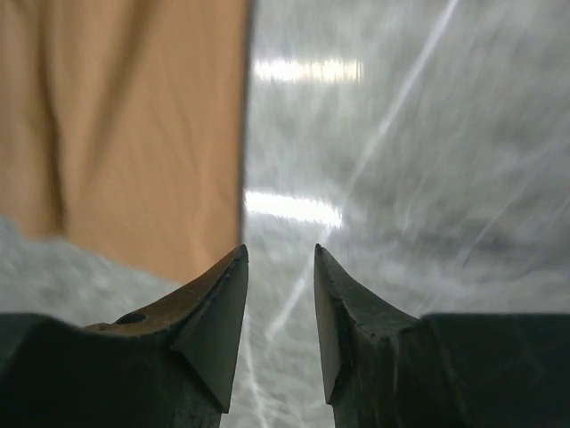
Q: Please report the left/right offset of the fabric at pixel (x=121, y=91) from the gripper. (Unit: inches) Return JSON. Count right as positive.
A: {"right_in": -4.6}
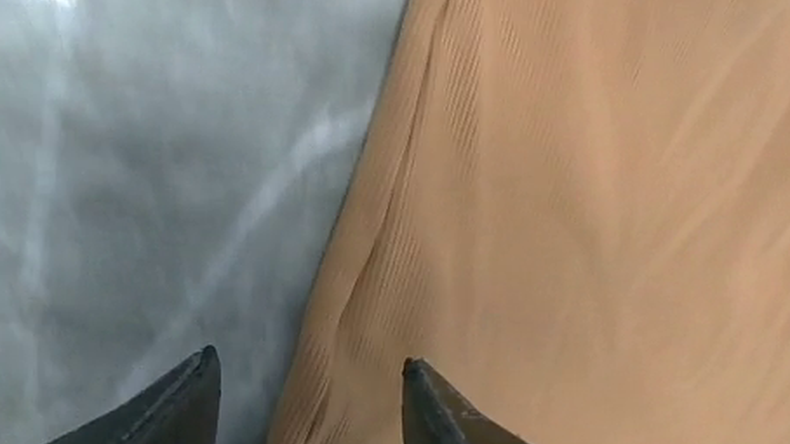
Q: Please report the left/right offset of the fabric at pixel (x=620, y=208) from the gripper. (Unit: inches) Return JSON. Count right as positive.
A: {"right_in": 3.5}
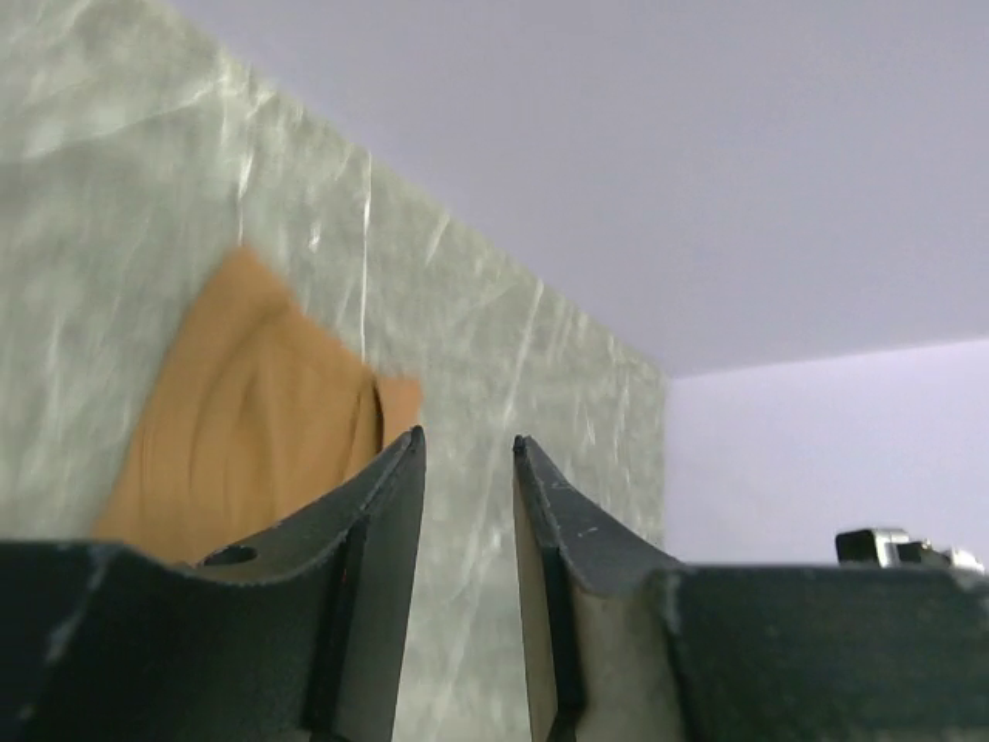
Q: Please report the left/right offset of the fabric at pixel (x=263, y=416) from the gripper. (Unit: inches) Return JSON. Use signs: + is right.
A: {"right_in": -5.3}
